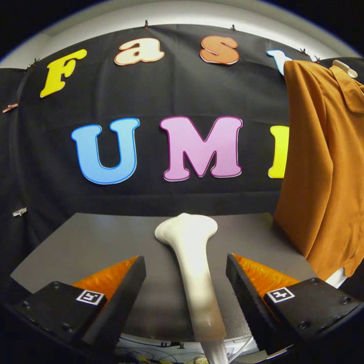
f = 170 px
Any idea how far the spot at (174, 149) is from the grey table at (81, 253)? 562 mm.
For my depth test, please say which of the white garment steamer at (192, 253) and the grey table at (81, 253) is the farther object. The grey table.
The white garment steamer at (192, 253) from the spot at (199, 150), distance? 550 mm.
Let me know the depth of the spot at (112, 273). 102 mm.
